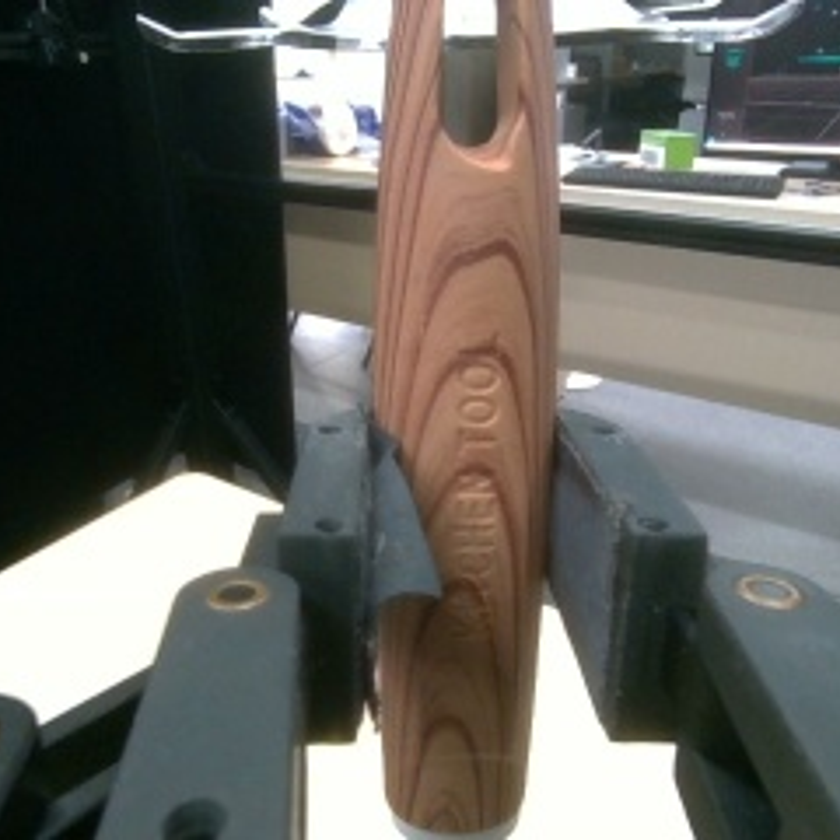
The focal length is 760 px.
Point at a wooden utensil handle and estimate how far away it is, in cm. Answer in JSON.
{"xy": [467, 215], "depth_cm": 8.9}
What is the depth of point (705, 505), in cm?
178.2
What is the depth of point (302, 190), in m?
1.373
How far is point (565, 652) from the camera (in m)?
0.524
